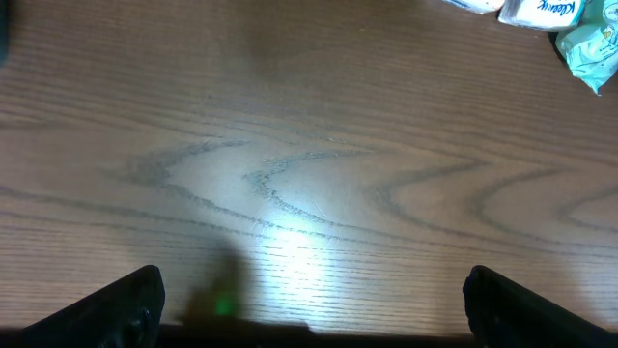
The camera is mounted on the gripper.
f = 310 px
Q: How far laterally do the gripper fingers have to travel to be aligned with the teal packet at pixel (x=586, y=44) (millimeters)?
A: right 218 mm
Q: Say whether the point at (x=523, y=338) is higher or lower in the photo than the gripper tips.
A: lower
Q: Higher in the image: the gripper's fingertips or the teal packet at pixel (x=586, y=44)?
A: the teal packet at pixel (x=586, y=44)
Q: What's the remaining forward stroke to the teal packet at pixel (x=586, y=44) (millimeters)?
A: around 195 mm
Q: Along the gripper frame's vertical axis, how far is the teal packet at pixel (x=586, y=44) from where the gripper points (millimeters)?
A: up 56 mm
